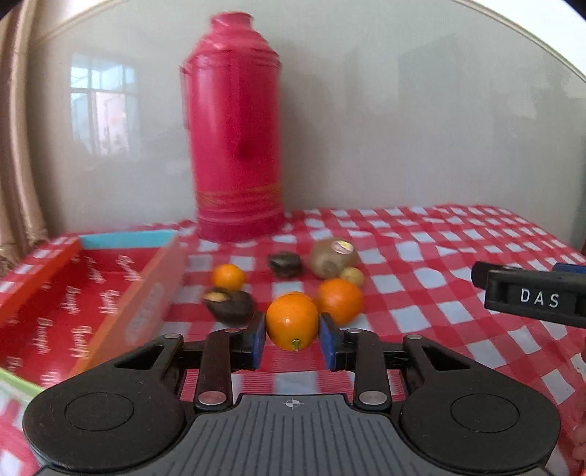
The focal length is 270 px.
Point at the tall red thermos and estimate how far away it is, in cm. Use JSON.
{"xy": [236, 146], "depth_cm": 33.0}
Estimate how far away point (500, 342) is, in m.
0.19
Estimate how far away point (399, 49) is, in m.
0.41
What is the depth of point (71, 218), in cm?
50.7
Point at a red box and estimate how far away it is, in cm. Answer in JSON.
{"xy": [73, 292], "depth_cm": 27.1}
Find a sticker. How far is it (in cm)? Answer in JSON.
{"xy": [344, 247], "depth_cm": 28.9}
